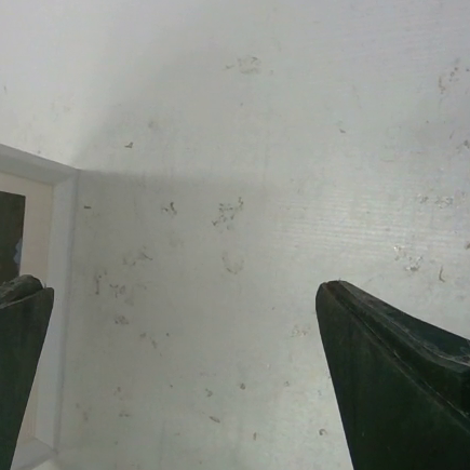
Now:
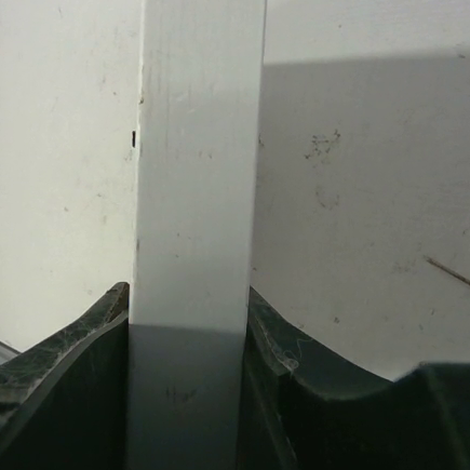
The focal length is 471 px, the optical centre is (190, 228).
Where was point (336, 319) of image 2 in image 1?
[242, 385]
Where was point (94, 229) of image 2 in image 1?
hidden
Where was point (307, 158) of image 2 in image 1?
[214, 224]
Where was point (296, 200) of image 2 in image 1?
[205, 265]
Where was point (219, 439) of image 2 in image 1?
moved
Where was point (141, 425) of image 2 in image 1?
moved
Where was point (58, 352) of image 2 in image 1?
on the gripper
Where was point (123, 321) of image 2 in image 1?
on the gripper
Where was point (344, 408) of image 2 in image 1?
on the gripper
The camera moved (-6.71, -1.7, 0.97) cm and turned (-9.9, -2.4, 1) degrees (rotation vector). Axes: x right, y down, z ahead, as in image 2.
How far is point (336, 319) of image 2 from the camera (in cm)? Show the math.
Same point in image 1: (242, 385)
Lens distortion: small
With the camera's turn undone = (242, 385) rotated by (9.9, 2.4, -1) degrees = (262, 298)
Shift in x = 262 - 336 = -74 px
Pixels from centre = 262 - 190 = 72 px
Depth = (focal length · move right - pixels from centre · move ahead) / shift = (471 · (-6.71) - 72 · 0.97) / (-74) = (-3160.41 - 69.84) / (-74) = -3230.25 / (-74) = 43.7 cm
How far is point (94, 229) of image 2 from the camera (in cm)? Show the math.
Same point in image 1: hidden, so can't triangulate
Estimated depth ≈ 62.2 cm
